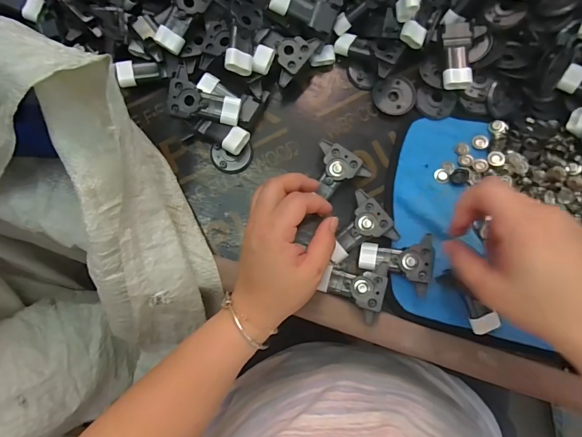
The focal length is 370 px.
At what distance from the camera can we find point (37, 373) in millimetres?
520

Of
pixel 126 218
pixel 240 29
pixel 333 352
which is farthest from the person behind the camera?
pixel 333 352

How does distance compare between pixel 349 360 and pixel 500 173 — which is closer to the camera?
pixel 500 173

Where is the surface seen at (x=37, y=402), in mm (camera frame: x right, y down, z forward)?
(-343, 249, 502)

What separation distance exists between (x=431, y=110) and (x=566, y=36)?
13.6cm

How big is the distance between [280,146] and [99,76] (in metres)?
0.169

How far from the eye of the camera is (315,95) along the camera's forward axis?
38.8 cm

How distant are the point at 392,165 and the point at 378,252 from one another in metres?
0.091

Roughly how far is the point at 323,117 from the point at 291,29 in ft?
0.302

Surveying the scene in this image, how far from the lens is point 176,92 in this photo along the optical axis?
34.3 centimetres

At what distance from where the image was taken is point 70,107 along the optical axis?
0.971 ft

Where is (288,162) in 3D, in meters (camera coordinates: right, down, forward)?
(-0.002, -0.056, 0.373)

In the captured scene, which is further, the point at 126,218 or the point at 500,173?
the point at 500,173

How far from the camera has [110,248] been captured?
309 millimetres

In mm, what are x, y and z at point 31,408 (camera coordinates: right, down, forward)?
(-345, 253, 493)

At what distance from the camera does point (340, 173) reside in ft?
1.148

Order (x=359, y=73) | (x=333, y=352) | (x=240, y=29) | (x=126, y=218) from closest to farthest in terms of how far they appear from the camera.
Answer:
(x=126, y=218)
(x=240, y=29)
(x=359, y=73)
(x=333, y=352)

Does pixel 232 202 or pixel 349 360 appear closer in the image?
pixel 232 202

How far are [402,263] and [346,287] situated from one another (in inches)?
2.20

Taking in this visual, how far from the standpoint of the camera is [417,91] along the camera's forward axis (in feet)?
1.244

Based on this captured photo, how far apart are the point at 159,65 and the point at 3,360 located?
460 mm

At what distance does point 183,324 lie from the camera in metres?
0.371

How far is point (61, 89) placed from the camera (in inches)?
11.43
